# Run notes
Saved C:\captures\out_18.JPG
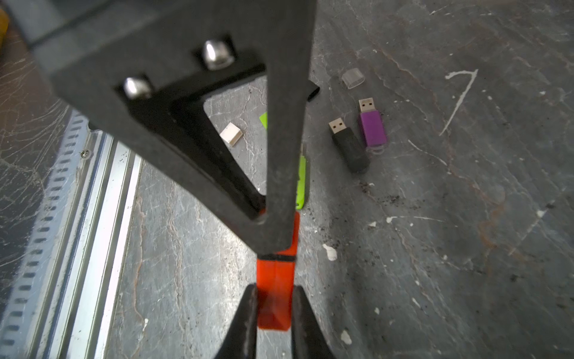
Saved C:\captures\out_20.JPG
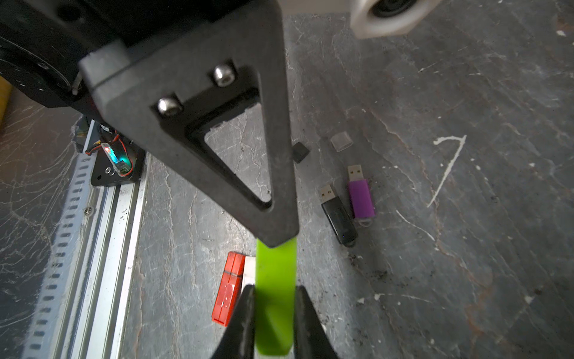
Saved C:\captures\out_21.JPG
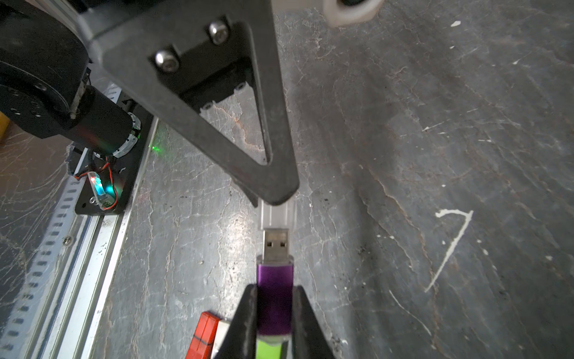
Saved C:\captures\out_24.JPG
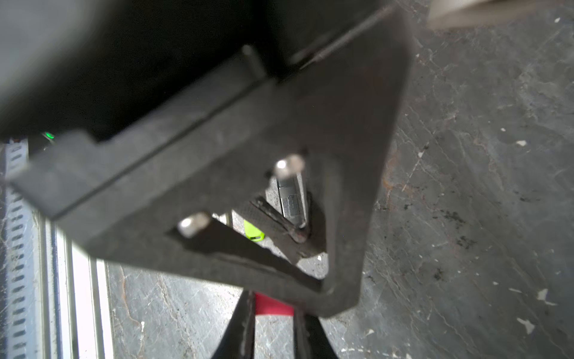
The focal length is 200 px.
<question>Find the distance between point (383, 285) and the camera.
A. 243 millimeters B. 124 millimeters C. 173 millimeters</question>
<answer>C</answer>
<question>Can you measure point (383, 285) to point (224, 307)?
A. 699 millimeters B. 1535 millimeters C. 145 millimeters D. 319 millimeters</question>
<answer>C</answer>
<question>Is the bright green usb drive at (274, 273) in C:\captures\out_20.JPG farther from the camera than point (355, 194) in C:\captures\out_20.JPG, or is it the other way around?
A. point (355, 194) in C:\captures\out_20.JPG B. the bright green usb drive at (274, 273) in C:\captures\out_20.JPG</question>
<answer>A</answer>
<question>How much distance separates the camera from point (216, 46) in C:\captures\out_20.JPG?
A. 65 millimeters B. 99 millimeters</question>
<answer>A</answer>
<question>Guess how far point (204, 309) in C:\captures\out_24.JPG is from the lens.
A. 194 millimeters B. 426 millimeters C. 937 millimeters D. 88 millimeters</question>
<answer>A</answer>
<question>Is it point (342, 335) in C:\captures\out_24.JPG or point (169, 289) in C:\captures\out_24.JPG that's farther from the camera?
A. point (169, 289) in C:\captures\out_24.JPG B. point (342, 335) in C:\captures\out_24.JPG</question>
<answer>A</answer>
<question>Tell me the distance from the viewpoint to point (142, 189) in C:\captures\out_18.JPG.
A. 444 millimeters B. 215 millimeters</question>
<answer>B</answer>
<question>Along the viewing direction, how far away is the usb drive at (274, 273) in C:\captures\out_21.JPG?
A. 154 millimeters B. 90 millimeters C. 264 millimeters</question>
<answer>B</answer>
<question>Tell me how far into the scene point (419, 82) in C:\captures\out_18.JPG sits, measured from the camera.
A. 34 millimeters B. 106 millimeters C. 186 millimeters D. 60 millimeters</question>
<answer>C</answer>
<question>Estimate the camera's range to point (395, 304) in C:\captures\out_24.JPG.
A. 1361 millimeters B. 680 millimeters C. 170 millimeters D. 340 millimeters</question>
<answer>C</answer>
